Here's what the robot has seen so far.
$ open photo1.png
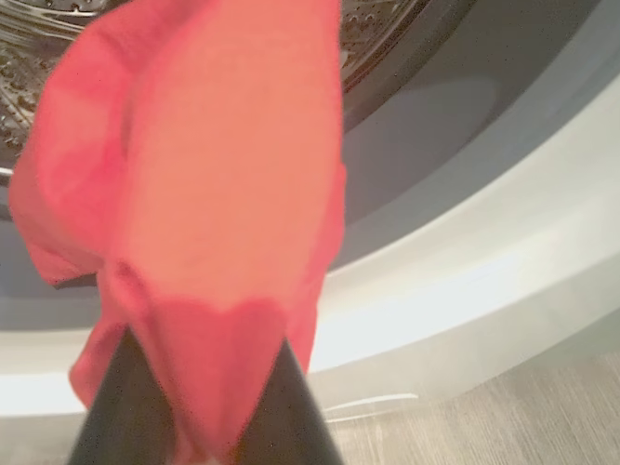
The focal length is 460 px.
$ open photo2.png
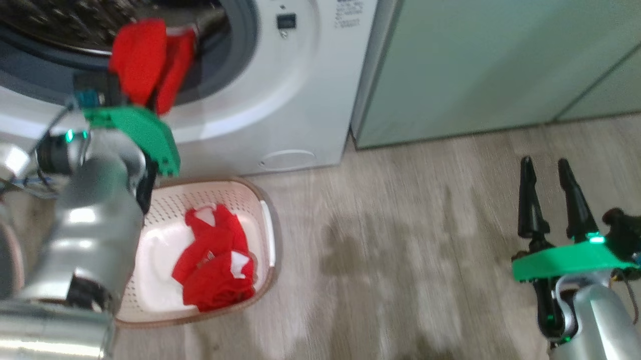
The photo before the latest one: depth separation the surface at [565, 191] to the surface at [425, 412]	0.38 m
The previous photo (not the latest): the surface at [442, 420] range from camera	0.59 m
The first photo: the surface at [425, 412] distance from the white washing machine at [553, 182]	0.46 m
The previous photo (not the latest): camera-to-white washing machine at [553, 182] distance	0.21 m
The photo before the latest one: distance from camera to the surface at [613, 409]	0.67 m
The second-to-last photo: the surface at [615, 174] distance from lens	0.21 m
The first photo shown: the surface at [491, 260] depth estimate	0.25 m
